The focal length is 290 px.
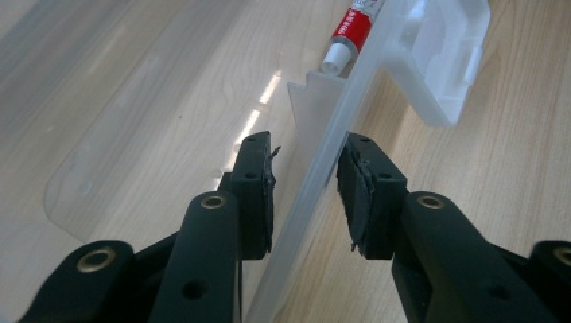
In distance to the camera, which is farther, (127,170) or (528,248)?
(127,170)

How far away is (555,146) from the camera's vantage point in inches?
6.46

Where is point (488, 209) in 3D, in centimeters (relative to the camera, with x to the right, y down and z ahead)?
(10.9, 2.6, 15.6)

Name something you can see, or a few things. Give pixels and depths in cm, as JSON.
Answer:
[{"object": "tube", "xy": [349, 31], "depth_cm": 18.4}, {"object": "latch", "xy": [474, 65], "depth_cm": 12.9}]

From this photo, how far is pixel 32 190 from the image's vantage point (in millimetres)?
194

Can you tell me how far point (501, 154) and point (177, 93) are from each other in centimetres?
21.1

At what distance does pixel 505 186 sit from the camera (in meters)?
0.16

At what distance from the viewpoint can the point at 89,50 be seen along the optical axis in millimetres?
237

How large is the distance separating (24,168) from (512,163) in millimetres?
312

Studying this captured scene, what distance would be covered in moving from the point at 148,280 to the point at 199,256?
0.060 feet

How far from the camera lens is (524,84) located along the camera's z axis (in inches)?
7.11

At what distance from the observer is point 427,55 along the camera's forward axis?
0.11m

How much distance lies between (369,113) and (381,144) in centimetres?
2.3

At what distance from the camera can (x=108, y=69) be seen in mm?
227

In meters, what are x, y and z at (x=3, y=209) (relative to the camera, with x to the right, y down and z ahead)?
(-0.187, 0.031, 0.192)

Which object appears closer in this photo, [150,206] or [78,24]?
[150,206]

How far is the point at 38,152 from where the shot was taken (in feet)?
0.67
